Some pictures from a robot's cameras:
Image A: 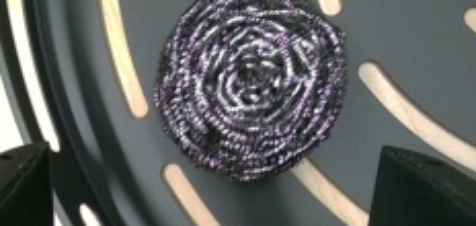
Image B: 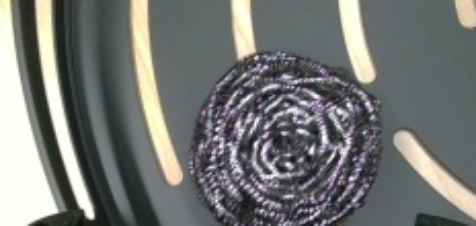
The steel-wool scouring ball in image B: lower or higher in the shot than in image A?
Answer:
lower
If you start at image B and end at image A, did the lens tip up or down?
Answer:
down
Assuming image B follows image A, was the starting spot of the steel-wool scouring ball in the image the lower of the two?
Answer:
no
